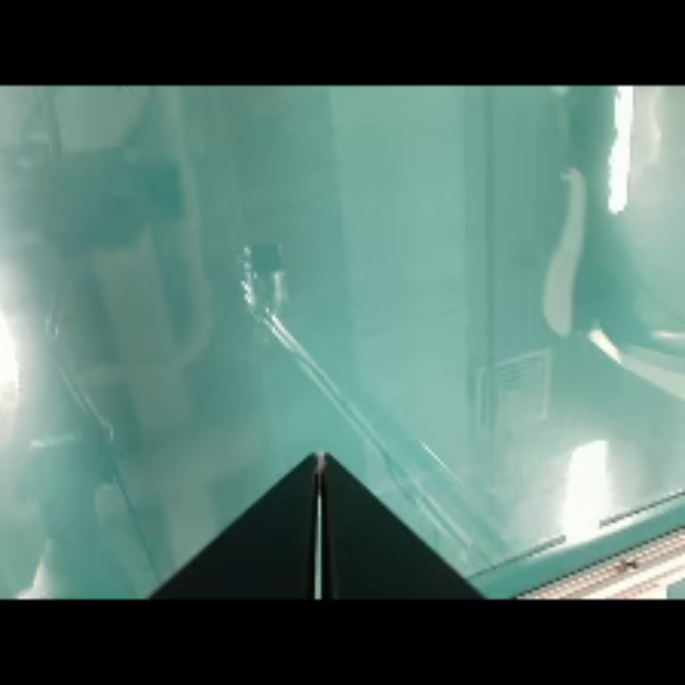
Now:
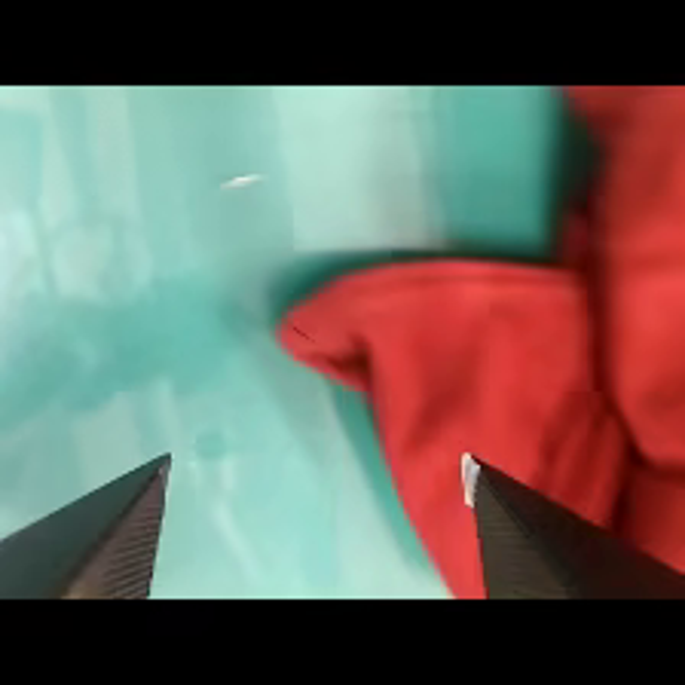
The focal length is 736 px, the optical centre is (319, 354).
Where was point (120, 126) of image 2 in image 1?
out of view
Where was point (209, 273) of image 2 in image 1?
out of view
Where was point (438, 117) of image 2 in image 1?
out of view
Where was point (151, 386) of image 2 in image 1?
out of view
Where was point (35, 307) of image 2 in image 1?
out of view
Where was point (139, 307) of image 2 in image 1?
out of view
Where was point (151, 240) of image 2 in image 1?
out of view
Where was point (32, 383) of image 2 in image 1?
out of view
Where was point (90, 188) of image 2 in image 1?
out of view
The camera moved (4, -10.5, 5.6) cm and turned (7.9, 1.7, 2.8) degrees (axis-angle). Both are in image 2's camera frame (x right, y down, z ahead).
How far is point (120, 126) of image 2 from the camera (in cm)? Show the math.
Same point in image 1: out of view, so can't triangulate
Depth by eye ≈ 19.0 cm
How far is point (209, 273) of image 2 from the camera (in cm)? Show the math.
Same point in image 1: out of view, so can't triangulate
Depth by eye ≈ 20.9 cm
